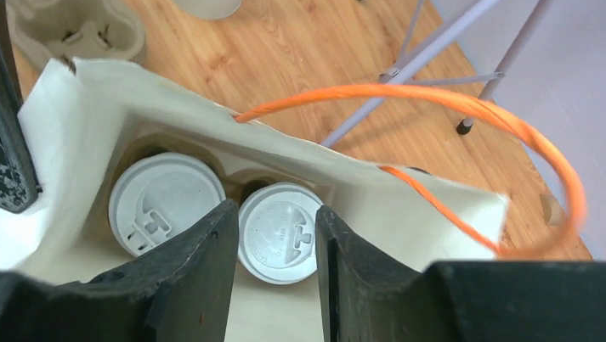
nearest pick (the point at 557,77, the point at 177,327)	point at 177,327
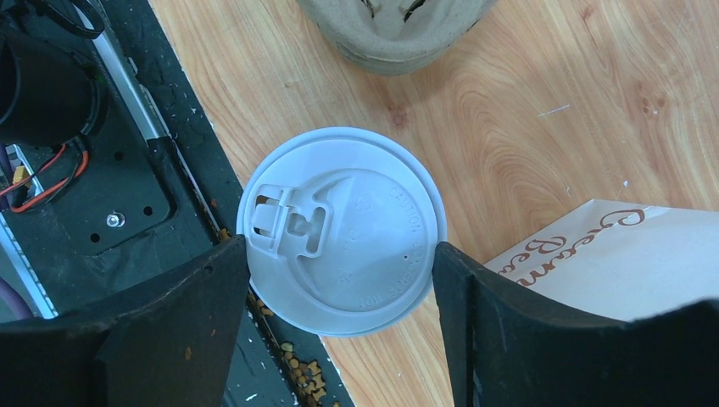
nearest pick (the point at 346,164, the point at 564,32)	point at 346,164
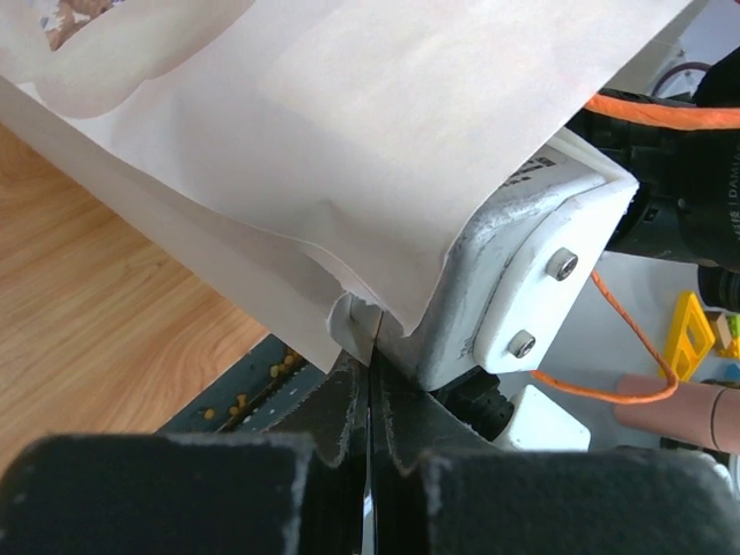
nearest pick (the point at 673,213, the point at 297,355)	point at 673,213
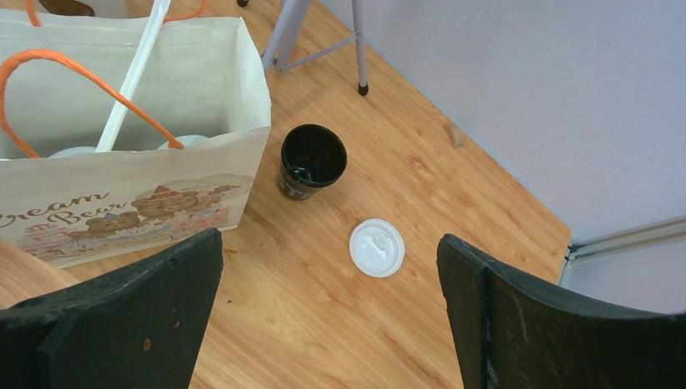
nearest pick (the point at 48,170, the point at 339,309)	point at 48,170
